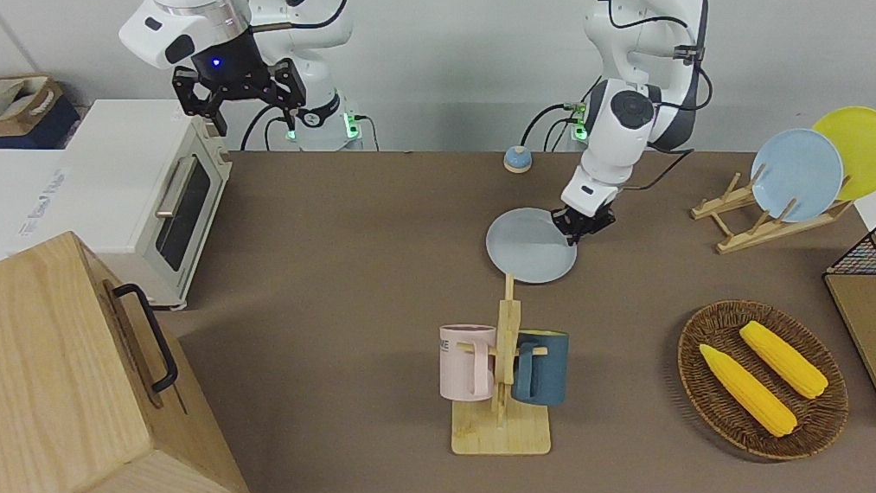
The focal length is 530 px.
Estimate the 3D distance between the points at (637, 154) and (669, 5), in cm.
24.2
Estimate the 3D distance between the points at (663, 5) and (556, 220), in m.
0.403
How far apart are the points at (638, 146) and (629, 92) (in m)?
0.084
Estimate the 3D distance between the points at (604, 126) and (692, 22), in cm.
22.7
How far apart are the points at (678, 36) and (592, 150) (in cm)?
24.2
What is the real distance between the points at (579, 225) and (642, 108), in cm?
28.2
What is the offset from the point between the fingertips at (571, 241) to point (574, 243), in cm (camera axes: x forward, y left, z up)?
-1.1, -0.5, -0.4
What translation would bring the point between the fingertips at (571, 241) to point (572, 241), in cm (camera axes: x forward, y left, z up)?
-1.7, 0.0, 0.0
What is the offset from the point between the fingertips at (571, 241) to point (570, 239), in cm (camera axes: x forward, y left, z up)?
-1.9, 0.5, 0.5
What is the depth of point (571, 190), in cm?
90.2
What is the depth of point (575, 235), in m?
1.067
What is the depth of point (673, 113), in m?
0.876
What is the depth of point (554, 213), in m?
1.021
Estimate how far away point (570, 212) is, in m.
1.001
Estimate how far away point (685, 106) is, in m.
0.876
